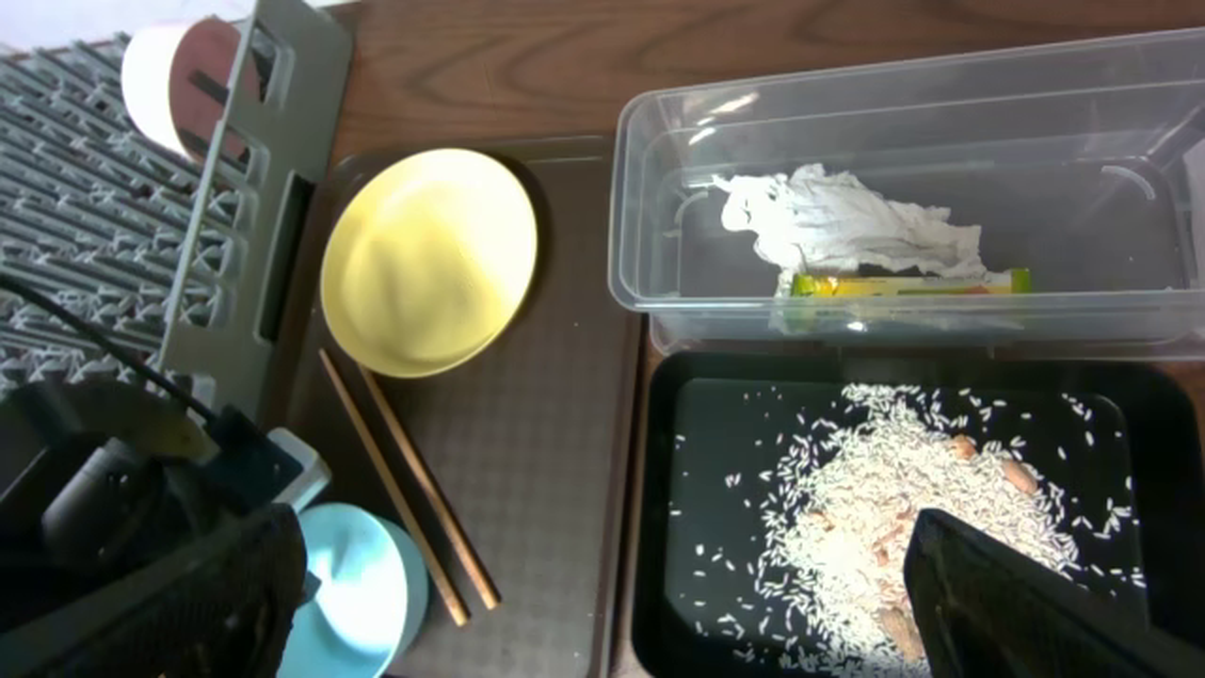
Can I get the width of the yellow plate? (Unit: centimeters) 18.7cm.
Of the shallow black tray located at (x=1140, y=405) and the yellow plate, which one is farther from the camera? The yellow plate.
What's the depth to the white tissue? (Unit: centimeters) 38.0cm.
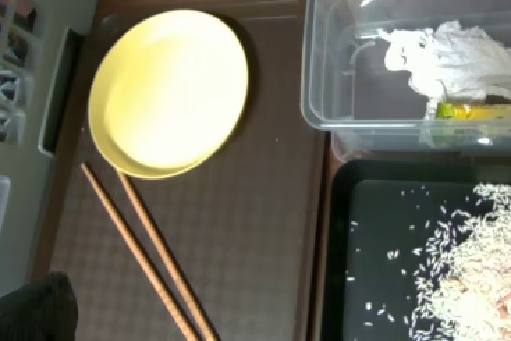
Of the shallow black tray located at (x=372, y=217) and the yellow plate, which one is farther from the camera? The yellow plate.
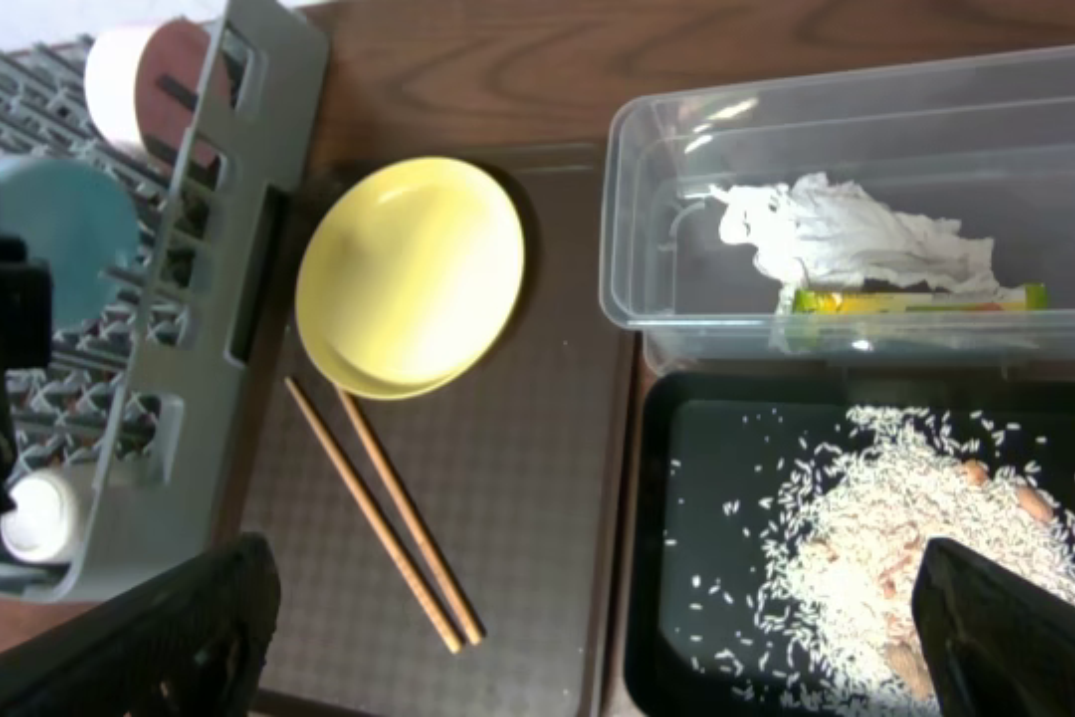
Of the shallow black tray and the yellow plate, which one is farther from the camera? The yellow plate.
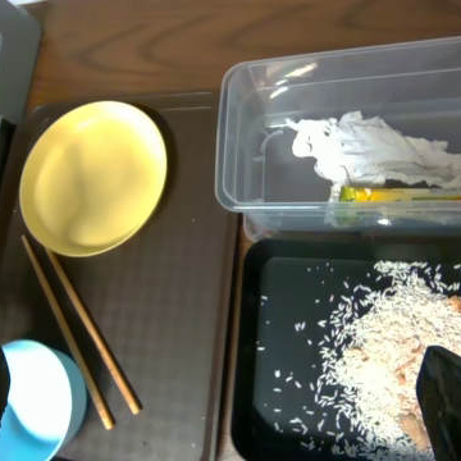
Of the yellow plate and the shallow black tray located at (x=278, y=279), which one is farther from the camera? The yellow plate.
